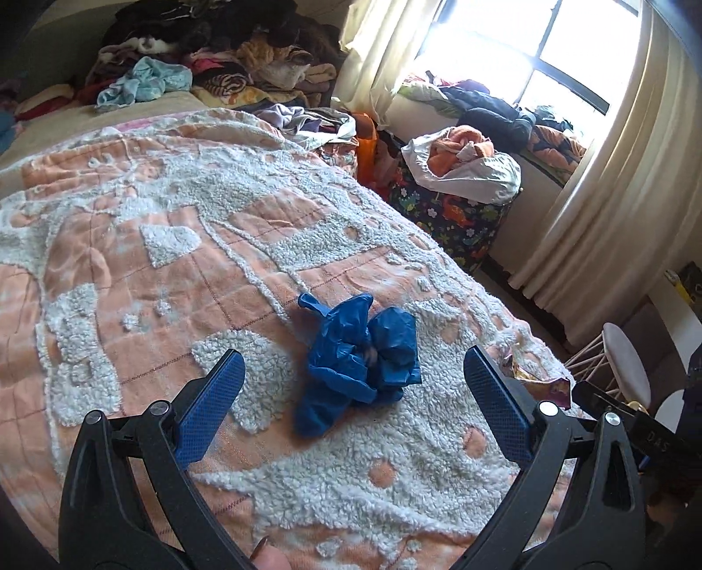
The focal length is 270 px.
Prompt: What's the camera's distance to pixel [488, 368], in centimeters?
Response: From the lens, pixel [488, 368] is about 8.8 centimeters away.

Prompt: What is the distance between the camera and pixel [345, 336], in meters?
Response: The camera sees pixel [345, 336] at a depth of 0.132 meters.

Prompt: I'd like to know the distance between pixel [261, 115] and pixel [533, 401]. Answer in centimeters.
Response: The distance from pixel [261, 115] to pixel [533, 401] is 125.3 centimeters.

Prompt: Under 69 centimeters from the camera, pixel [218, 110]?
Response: Yes

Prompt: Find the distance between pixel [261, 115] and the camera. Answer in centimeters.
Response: Pixel [261, 115] lies at roughly 96.9 centimeters from the camera.

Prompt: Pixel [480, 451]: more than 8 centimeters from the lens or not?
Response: Yes

